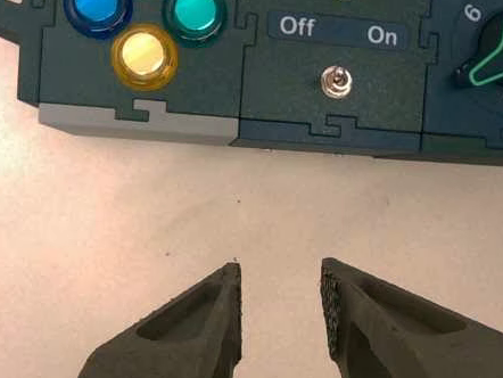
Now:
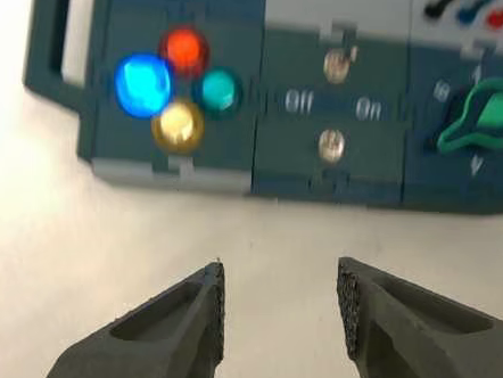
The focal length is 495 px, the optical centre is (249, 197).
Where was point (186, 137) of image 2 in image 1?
[156, 74]
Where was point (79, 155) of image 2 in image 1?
[22, 99]
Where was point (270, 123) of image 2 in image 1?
[261, 55]
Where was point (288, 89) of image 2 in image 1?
[284, 10]
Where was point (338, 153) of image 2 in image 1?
[344, 91]
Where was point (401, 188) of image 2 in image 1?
[419, 136]
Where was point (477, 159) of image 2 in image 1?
out of view
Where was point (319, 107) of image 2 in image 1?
[322, 32]
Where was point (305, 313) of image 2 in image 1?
[301, 277]
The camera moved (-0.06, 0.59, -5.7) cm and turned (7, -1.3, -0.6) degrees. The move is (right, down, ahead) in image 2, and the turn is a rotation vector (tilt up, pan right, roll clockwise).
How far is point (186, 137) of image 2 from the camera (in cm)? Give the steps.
In image 1: (156, 74)
Lens distortion: small
Corrected for the turn = (156, 74) rotated by (-7, 1.3, 0.6) degrees = (170, 136)
Disparity in x = 170 − 186 = -16 px
Pixels from centre = 170 − 249 = -79 px
Depth = (focal length × move right − pixels from centre × move ahead) / disparity = (495 × (-0.06) − (-79) × (-5.7)) / (-16) = (-29.7 − 450.3) / (-16) = -480 / (-16) = 30.0 cm
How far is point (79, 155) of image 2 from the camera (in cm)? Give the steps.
In image 1: (22, 99)
Lens distortion: small
Corrected for the turn = (22, 99) rotated by (-7, 1.3, 0.6) degrees = (40, 159)
Disparity in x = 40 − 79 = -39 px
Pixels from centre = 40 − 249 = -209 px
Depth = (focal length × move right − pixels from centre × move ahead) / disparity = (495 × (-0.06) − (-209) × (-5.7)) / (-39) = (-29.7 − 1191.3) / (-39) = -1221 / (-39) = 31.3 cm
